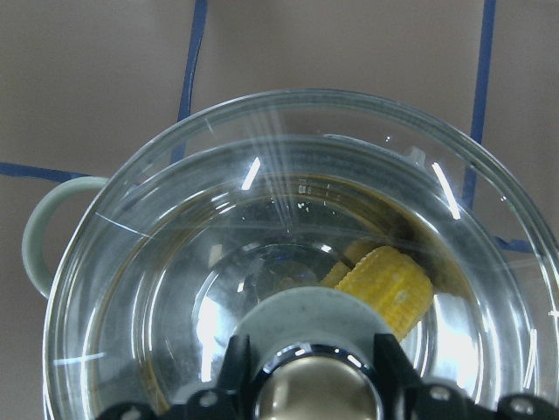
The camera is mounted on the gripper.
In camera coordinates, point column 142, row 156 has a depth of 19.8cm.
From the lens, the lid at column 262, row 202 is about 24.3cm away.
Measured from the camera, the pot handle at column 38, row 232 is 20.8cm away.
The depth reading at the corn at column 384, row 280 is 24.2cm.
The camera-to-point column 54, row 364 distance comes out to 19.2cm.
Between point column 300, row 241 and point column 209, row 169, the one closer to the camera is point column 209, row 169.
